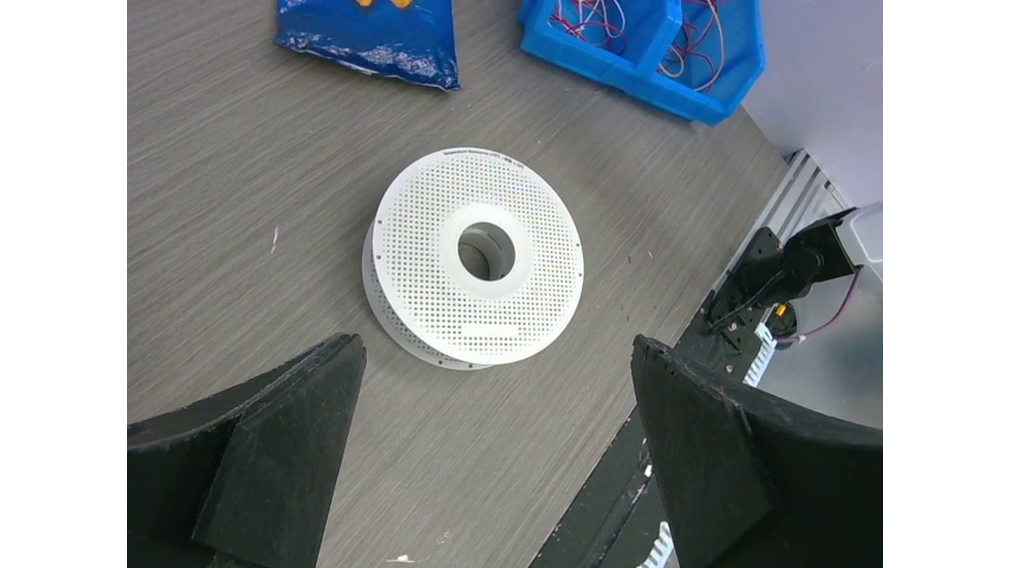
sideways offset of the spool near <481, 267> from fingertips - 0.019m left
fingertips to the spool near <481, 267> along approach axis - 0.240m
